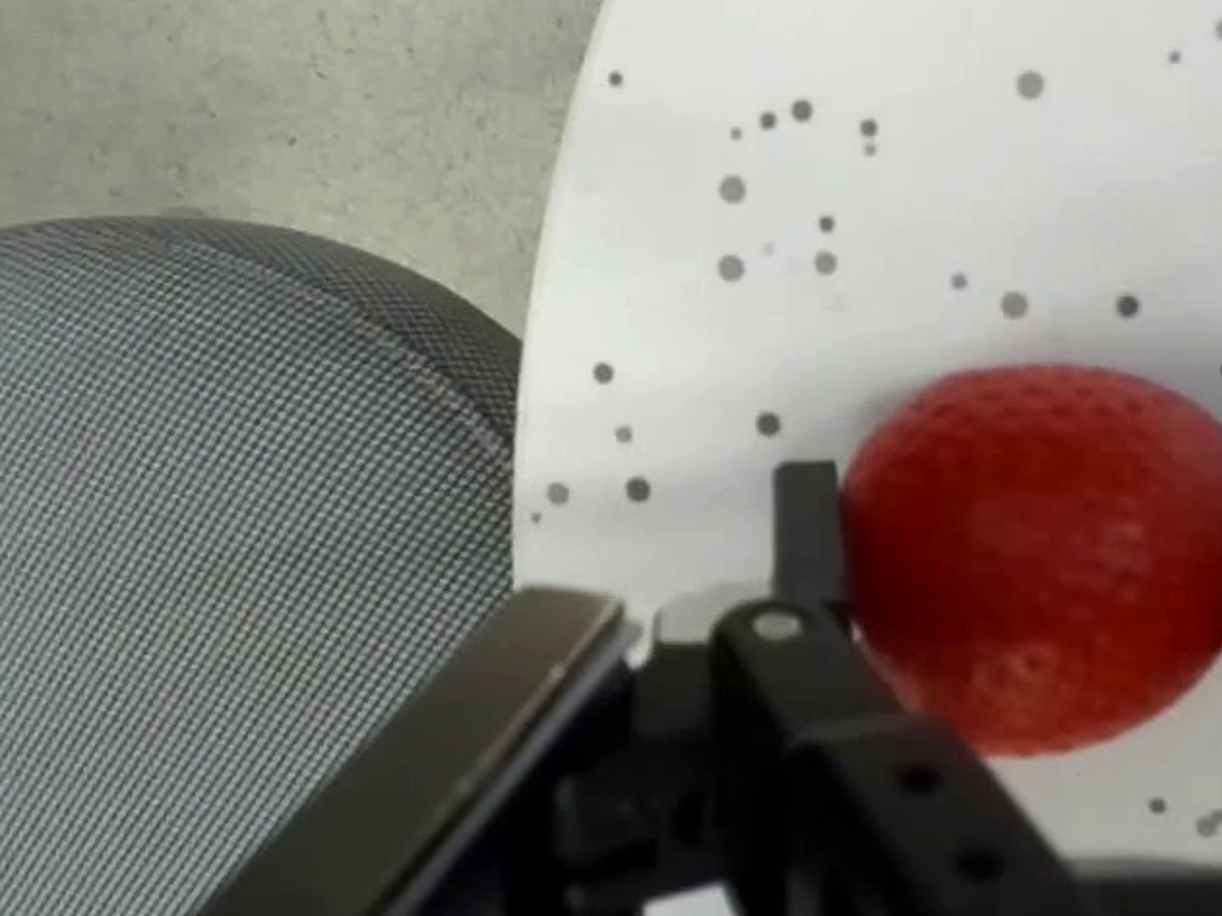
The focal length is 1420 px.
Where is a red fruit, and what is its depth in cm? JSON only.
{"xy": [1044, 488], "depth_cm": 14.6}
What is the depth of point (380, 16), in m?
0.746
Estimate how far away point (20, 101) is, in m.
0.788
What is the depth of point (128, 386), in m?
0.298
